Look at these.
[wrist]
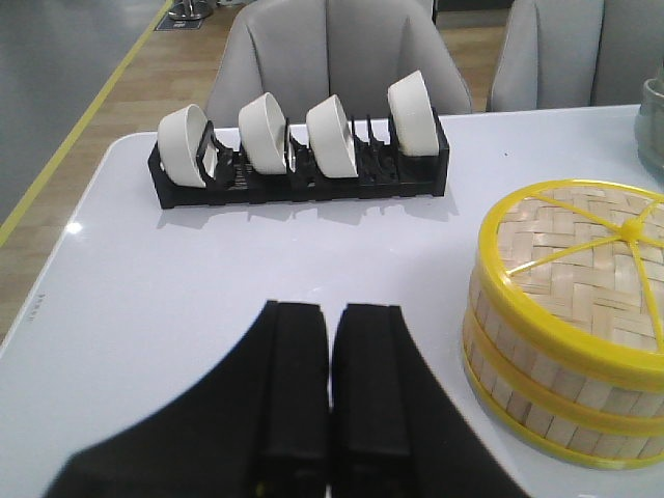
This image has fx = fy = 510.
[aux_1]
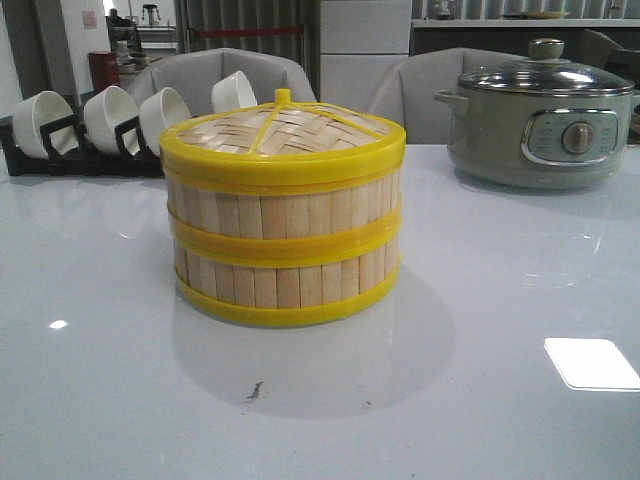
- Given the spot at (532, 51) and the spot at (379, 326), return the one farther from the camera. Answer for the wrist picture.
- the spot at (532, 51)
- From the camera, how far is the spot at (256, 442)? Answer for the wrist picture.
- about 7.0 centimetres
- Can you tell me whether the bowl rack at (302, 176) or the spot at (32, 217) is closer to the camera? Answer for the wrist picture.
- the bowl rack at (302, 176)
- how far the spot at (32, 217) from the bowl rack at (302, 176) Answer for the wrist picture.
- about 172.1 centimetres
